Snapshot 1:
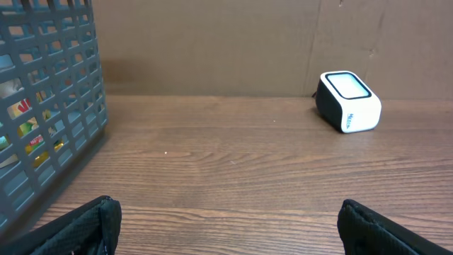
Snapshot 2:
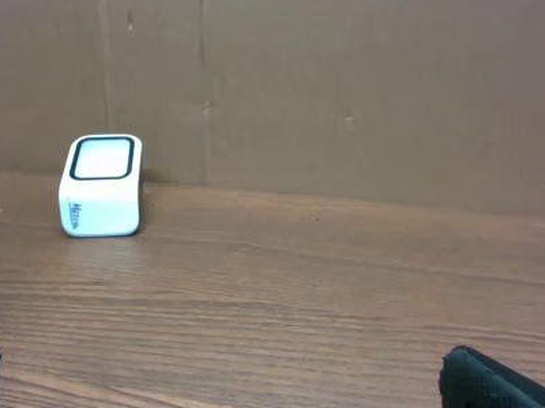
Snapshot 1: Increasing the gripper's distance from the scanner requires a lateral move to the left.
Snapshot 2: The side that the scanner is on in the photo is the left.
